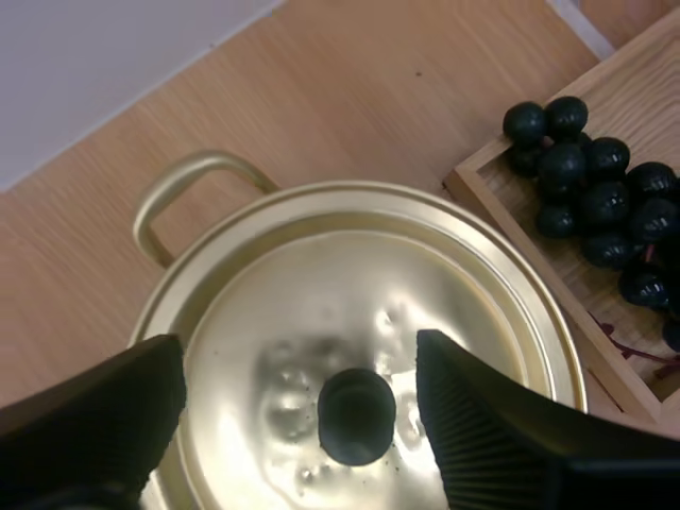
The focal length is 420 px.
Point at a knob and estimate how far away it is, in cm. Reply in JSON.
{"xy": [356, 415], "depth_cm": 12.4}
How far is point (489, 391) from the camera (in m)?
0.079
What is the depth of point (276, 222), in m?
0.156
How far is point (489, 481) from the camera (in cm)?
7.4
